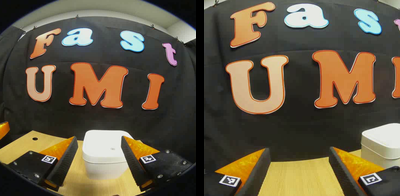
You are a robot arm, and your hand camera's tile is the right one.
Looking at this photo, what's the depth of the spot at (387, 67) (centimeters)? A rough figure will do.
Answer: 56
Does the spot at (232, 42) lie beyond 100 cm of the camera? Reply YES or NO.
Answer: NO
So is the spot at (253, 71) further from the camera than 99 cm, would you say? Reply YES or NO.
Answer: NO
